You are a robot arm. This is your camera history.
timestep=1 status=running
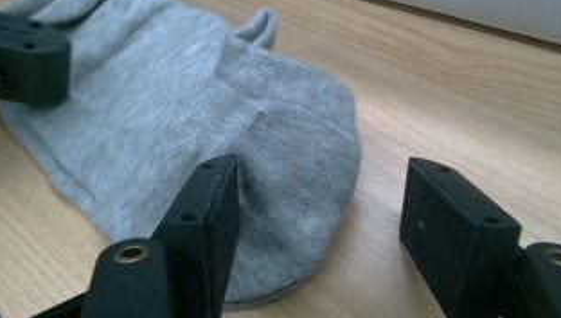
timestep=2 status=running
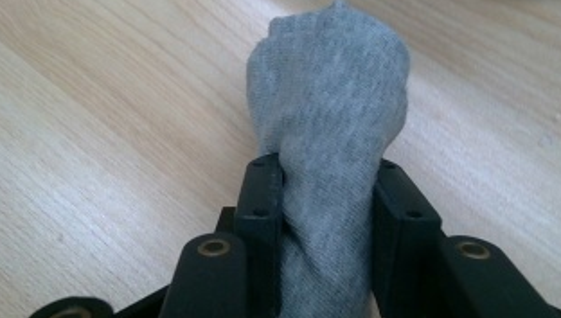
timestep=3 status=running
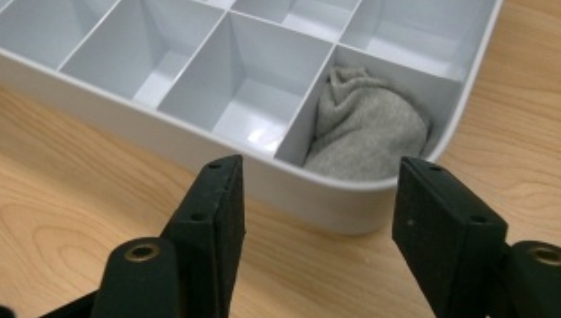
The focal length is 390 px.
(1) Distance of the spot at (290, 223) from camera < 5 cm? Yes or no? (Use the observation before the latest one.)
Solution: No.
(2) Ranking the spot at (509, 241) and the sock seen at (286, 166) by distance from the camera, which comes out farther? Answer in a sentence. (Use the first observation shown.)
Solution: From the camera's viewpoint, the farther of the spot at (509, 241) and the sock seen at (286, 166) is the sock seen at (286, 166).
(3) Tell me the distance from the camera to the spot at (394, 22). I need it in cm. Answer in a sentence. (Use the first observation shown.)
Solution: In camera coordinates, the spot at (394, 22) has a depth of 15 cm.
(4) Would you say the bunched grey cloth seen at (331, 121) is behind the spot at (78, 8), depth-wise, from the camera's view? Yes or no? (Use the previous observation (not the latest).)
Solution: No.
